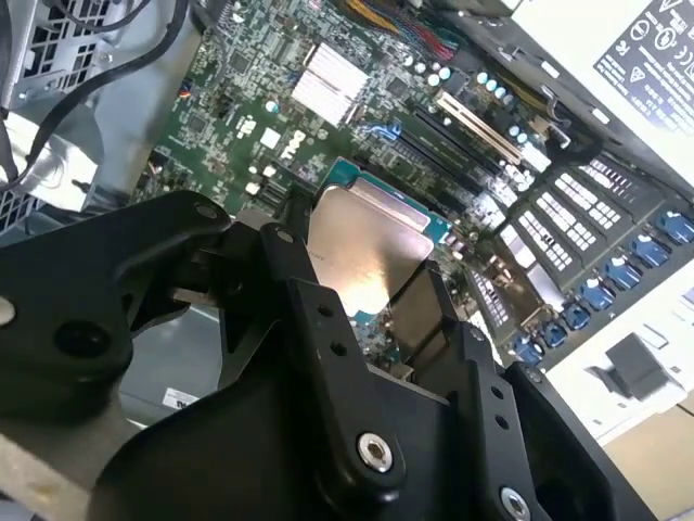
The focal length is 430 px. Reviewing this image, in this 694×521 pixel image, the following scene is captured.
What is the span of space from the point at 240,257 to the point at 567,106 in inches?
10.24

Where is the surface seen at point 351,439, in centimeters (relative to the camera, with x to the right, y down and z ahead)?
(0.1, 2.6, 6.2)

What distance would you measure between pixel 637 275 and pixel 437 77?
190 mm

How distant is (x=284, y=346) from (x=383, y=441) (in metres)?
0.027

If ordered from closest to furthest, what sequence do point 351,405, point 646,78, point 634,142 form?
point 351,405, point 646,78, point 634,142

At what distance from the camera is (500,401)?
0.294ft

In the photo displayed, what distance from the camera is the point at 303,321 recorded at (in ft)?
0.264

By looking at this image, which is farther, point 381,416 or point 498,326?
point 498,326

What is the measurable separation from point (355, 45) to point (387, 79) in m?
0.034

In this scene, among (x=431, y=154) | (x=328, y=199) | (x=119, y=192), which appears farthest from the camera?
(x=119, y=192)

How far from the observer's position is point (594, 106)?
0.212 meters

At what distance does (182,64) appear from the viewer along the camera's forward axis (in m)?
0.327

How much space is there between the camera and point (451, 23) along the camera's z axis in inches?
10.66

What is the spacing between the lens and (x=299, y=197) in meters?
0.143

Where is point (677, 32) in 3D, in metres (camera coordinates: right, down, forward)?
(0.136, -0.093, 0.174)

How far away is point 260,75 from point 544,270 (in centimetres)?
25.7

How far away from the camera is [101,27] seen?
0.964 ft

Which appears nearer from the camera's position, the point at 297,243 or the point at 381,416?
the point at 381,416

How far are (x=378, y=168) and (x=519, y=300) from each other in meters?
0.153

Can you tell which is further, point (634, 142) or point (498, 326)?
point (498, 326)

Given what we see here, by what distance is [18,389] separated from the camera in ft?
0.177

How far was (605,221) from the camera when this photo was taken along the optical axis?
29.0 cm

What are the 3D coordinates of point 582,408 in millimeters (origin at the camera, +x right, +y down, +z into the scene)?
(312, 197, 561)
